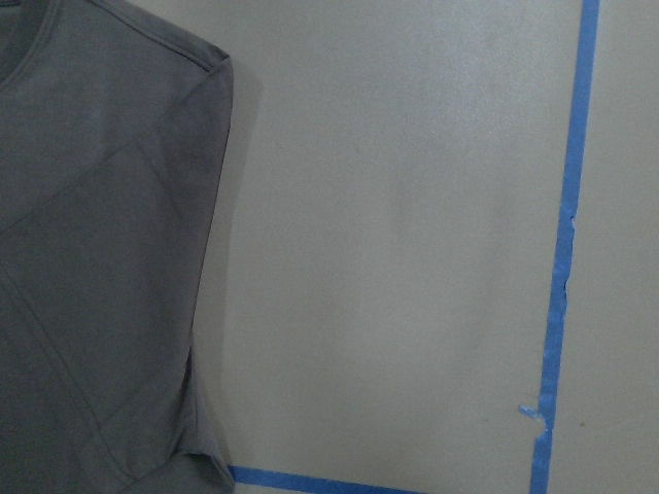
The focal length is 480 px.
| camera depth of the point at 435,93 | 29.0 cm. |
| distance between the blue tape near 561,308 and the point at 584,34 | 16.5 cm. |
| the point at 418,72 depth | 29.1 cm. |
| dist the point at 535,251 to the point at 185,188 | 21.6 cm. |
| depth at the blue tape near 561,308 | 27.9 cm. |
